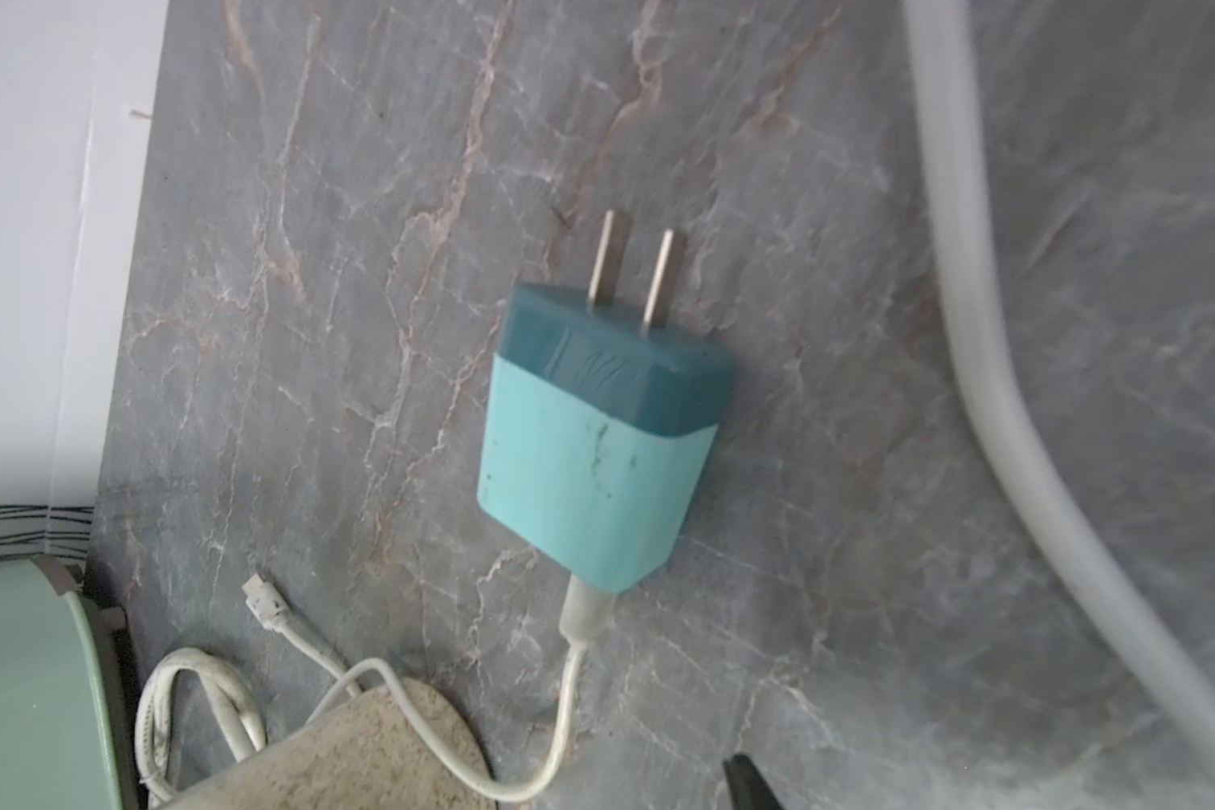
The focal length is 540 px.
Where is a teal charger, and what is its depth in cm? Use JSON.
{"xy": [611, 388], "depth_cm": 9.9}
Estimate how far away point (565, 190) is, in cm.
13.5
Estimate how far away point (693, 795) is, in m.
0.137
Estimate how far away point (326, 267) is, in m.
0.195
